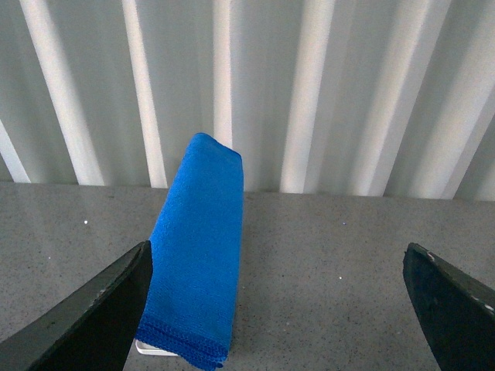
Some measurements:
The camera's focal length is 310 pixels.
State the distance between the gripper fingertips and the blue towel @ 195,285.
Around 183 millimetres to the blue towel @ 195,285.

